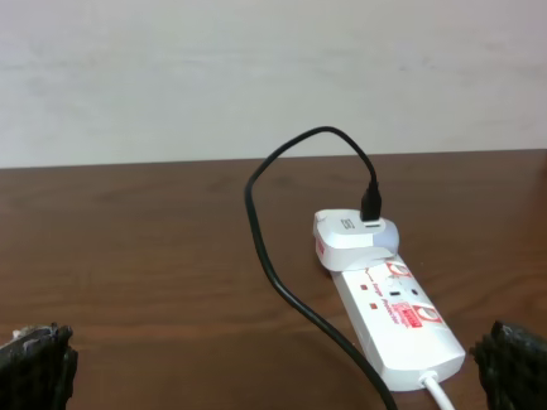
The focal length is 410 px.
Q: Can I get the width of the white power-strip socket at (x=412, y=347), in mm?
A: 63
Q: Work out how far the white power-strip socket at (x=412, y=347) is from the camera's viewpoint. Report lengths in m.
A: 0.276
